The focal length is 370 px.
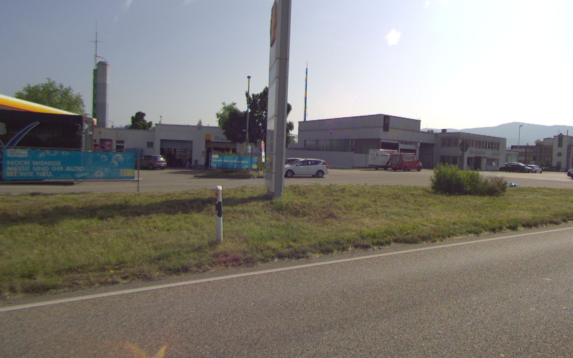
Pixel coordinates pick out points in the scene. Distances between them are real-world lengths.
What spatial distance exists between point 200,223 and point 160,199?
380 cm

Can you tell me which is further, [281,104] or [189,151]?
[189,151]

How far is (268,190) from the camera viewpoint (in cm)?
1311

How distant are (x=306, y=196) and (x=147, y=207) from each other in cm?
558

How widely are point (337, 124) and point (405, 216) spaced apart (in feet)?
194

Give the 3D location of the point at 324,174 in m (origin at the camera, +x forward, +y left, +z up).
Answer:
(32.25, -3.38, 0.38)

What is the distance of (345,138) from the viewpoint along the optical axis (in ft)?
217

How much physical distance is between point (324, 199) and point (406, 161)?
1677 inches

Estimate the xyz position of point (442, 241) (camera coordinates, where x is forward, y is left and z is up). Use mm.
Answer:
(7741, -3320, -1261)

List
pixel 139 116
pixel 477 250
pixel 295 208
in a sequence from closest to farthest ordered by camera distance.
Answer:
pixel 477 250 < pixel 295 208 < pixel 139 116

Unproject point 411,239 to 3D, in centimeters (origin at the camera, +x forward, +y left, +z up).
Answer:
(769, -263, -121)

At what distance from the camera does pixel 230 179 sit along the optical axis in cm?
2533

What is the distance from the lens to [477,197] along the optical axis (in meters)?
14.7

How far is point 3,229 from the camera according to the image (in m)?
6.63

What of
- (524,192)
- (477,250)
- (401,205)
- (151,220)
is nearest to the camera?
(477,250)

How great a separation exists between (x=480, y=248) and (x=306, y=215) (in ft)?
13.2

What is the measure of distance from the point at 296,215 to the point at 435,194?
8.11 meters

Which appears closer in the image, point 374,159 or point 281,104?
point 281,104

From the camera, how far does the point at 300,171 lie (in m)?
30.9

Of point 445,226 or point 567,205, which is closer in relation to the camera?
point 445,226

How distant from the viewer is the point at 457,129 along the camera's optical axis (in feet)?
212

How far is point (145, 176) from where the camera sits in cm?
2800

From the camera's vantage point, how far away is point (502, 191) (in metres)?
16.8
